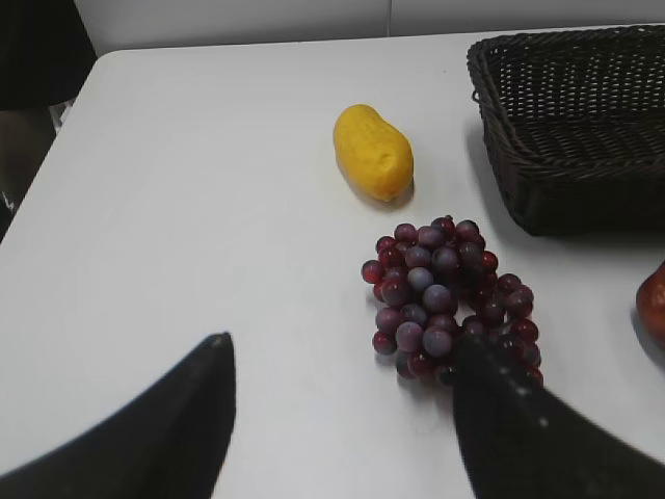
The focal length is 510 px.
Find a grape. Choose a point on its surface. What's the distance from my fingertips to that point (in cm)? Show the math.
Where the fingertips would meet: at (342, 367), depth ~ 12.0 cm
Grape: at (409, 333), depth ~ 32.3 cm
Ahead = object depth - fingertip depth = 32.3 - 12.0 = 20.3 cm
Right of the fingertips ~ 4.7 cm
Down from the fingertips ~ 3.2 cm
Total distance = sqrt(ahead**2 + right**2 + down**2) = sqrt(20.3**2 + 4.7**2 + 3.2**2) = 21.1 cm
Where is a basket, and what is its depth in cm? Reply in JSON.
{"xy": [572, 101], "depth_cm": 50.5}
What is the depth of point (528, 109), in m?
0.51
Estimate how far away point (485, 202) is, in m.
0.46
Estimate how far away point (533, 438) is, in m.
0.08
